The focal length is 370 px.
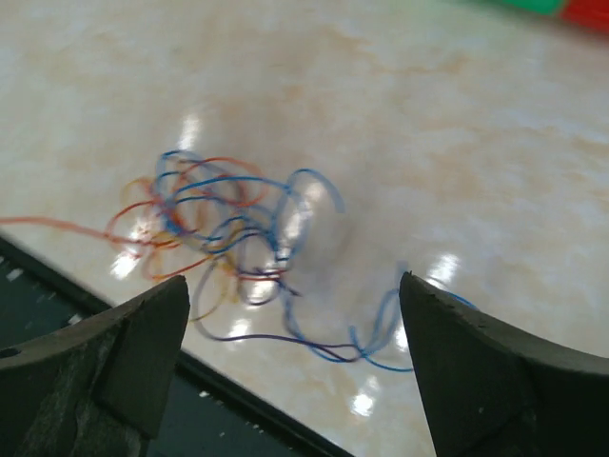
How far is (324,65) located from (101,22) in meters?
0.179

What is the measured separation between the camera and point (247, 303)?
279 millimetres

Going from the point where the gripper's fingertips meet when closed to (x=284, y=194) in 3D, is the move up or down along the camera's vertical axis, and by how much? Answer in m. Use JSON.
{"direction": "up", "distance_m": 0.047}

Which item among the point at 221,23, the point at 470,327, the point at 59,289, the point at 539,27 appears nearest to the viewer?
the point at 470,327

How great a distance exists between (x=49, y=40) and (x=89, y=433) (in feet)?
1.084

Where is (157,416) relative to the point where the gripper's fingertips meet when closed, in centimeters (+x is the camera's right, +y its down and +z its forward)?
(-4.2, 3.7, -3.4)

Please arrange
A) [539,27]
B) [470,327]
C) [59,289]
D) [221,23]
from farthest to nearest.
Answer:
[59,289] > [221,23] > [539,27] > [470,327]

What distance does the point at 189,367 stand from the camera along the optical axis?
0.288 metres

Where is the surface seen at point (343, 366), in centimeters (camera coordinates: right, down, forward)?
(2.8, 9.8, 27.0)

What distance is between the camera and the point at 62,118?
0.966ft

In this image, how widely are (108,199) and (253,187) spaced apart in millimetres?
119

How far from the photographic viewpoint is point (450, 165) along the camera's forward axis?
0.255 m

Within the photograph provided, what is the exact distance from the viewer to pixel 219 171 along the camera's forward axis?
10.94 inches

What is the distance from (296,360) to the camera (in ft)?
0.902

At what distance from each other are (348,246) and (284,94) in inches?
4.67

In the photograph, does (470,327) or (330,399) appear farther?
(330,399)

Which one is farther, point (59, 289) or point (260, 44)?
point (59, 289)

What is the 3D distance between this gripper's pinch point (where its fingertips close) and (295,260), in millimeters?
123

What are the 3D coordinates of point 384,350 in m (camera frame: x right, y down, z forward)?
(0.057, 0.085, 0.266)

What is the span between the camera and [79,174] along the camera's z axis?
0.965 ft

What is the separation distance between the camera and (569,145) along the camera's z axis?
24.4 cm

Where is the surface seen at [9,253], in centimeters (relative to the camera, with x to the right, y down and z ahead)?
(-24.5, 1.8, 30.6)

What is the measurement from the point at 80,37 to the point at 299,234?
232 millimetres

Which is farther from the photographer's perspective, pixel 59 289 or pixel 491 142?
pixel 59 289

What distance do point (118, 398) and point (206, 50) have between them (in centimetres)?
25.7

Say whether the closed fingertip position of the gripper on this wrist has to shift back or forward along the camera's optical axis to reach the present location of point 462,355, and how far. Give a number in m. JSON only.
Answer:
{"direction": "back", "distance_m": 0.056}

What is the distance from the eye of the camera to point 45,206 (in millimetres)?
300
